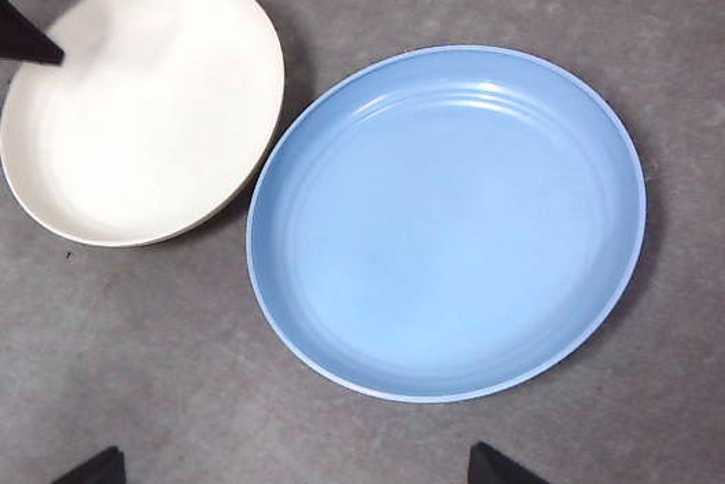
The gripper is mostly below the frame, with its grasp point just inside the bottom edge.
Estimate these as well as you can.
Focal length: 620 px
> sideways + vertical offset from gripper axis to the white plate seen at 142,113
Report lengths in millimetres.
106 millimetres to the left / 48 millimetres up
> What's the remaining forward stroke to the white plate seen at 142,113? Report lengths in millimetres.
344 millimetres
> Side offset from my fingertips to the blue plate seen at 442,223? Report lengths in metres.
0.079 metres to the right
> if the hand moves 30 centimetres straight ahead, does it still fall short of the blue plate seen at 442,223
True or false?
false
